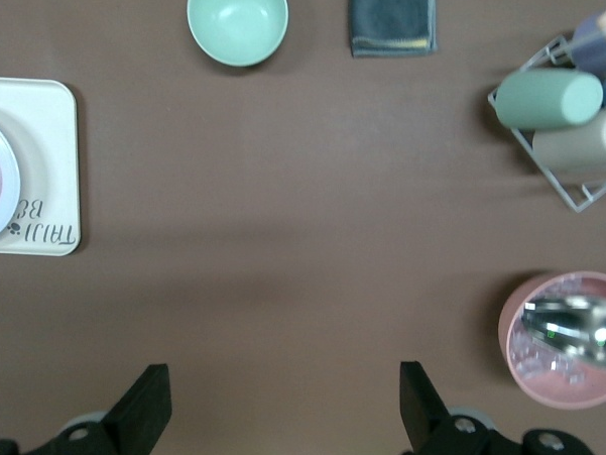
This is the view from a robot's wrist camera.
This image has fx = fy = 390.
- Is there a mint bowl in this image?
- yes
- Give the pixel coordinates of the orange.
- not visible
